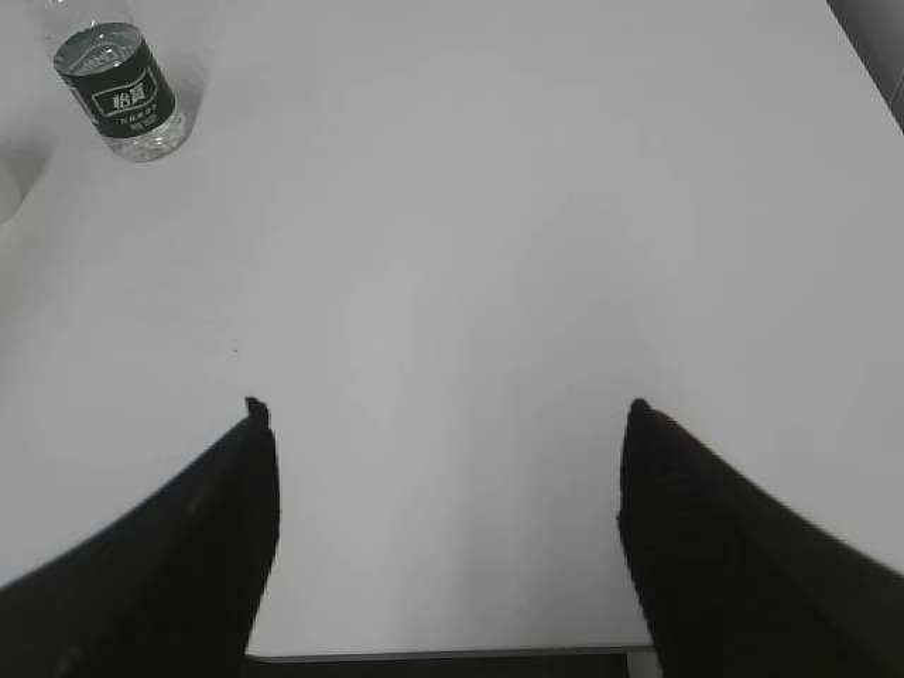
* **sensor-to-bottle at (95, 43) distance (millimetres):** 450
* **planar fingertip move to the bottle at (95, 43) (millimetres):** left 220; up 45
